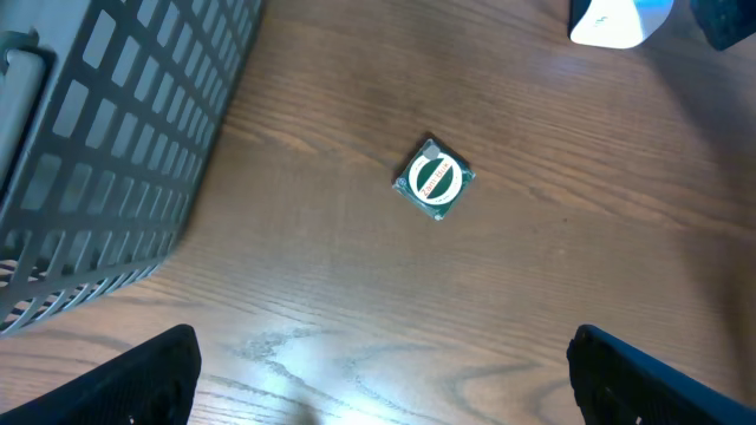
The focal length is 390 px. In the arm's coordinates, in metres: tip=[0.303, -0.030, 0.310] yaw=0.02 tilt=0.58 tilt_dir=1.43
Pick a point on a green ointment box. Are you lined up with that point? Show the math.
Green ointment box: pixel (437, 176)
Going straight down, the gripper lands at: (348, 276)
Offset right in the picture ~ 0.091 m
Offset up in the picture ~ 0.107 m
Picture right, in the arm's axes = (cos(yaw), sin(yaw)) = (cos(0.02), sin(0.02)) = (1.000, 0.020)
Picture up, in the arm's axes = (-sin(yaw), cos(yaw)) = (-0.020, 1.000)
Move = offset right * picture right + offset up * picture up = 0.091 * (1.000, 0.020) + 0.107 * (-0.020, 1.000) = (0.089, 0.109) m
New position = tip + move = (0.303, -0.030) + (0.089, 0.109) = (0.392, 0.079) m
Distance to move = sqrt(0.089**2 + 0.109**2) = 0.141 m
Lined up (within 0.02 m)? 0.141 >= 0.02, so no
